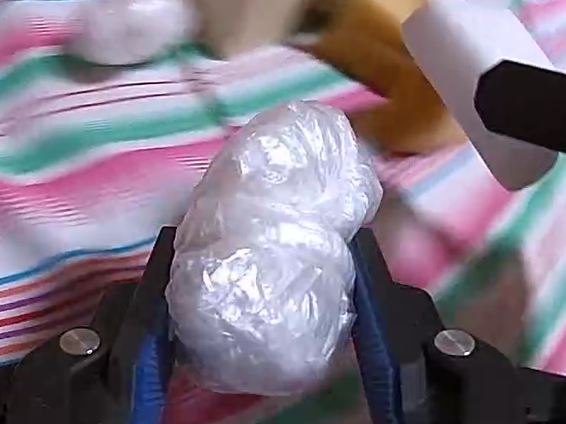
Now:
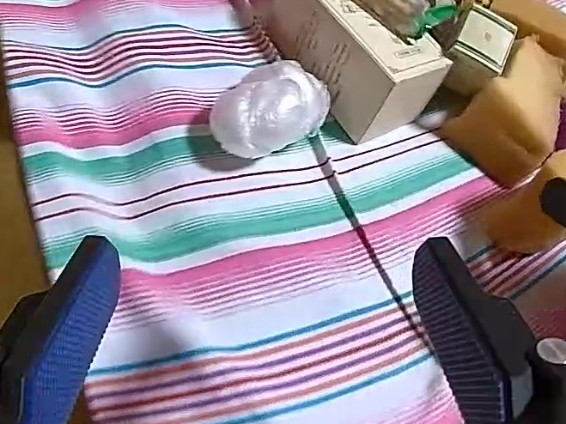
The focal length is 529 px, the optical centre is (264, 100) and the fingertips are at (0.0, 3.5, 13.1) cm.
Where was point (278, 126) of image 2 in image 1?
[145, 31]
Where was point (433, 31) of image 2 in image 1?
out of view
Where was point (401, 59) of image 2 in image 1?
out of view
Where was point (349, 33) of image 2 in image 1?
out of view
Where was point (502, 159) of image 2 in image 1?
[379, 68]
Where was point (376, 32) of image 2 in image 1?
out of view
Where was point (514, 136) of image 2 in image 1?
[389, 43]
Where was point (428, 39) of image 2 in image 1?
out of view
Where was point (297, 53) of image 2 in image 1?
out of view
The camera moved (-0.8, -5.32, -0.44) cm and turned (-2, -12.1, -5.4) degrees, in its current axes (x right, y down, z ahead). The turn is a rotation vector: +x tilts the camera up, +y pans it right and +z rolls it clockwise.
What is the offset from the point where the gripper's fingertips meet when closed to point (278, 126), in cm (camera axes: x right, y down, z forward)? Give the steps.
Match in image 1: (145, 31)
Lens distortion: small
Corrected for the turn = (145, 31) rotated by (2, 12.1, 5.4) degrees = (266, 8)
Parallax in y = 8 - 126 = -118 px
Pixels from centre = 8 - 100 = -92 px
Depth = (focal length * move down - pixels from centre * move ahead) / parallax = (529 * (-5.32) - (-92) * (-0.44)) / (-118) = (-2814.28 - 40.48) / (-118) = -2854.76 / (-118) = 24.2 cm
Right of the camera = (x - centre x) * depth / focal length = (278 - 264) * 24.2 / 529 = 0.6 cm
Down from the camera = (y - centre y) * depth / focal length = (126 - 100) * 24.2 / 529 = 1.2 cm
Offset = (right, down, depth) - fingertips = (0.6, 1.2, 24.2) - (0.0, 3.5, 13.1) = (0.6, -2.3, 11.1) cm
Between the fingers? no
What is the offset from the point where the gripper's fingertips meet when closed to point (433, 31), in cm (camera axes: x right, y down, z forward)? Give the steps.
Match in image 1: out of view, so can't triangulate
Depth by eye ~ 28.2 cm
Right of the camera ~ 9.4 cm
Down from the camera ~ -3.9 cm
Offset = (right, down, depth) - fingertips = (9.4, -3.9, 28.2) - (0.0, 3.5, 13.1) = (9.4, -7.4, 15.1) cm
Between the fingers? no
